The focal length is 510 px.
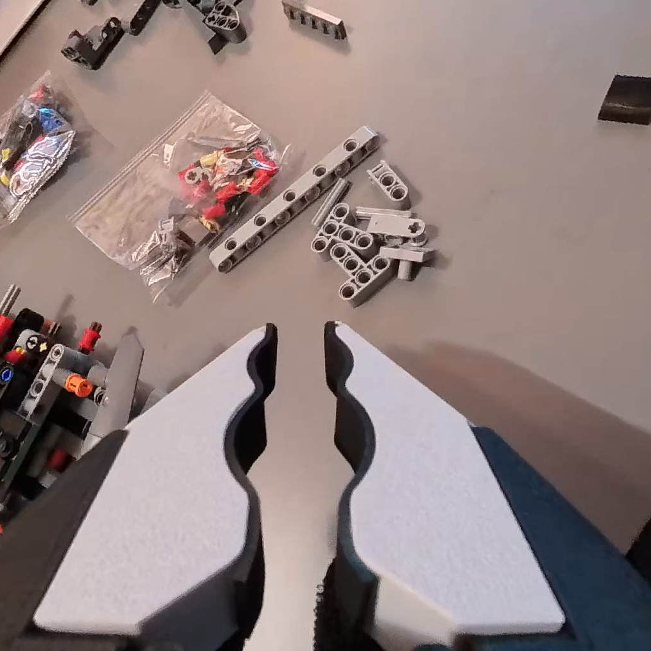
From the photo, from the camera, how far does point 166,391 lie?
0.688 feet

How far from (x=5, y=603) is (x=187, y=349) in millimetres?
162

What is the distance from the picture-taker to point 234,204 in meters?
0.229

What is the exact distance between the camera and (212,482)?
8.0 centimetres

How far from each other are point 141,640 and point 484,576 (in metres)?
0.044

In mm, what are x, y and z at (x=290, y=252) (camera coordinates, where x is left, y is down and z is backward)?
(15, -30, -222)

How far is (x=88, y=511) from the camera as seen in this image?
0.241 feet

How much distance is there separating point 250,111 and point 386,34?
0.071m

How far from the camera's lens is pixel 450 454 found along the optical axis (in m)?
0.087

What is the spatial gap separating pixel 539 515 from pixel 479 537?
0.011 meters

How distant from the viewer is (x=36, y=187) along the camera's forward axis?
0.277 m

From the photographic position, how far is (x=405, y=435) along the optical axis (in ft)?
0.301

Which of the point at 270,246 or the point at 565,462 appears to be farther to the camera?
the point at 270,246

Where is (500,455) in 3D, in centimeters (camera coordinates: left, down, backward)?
(-3.0, 2.3, -8.8)

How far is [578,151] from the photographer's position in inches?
7.84
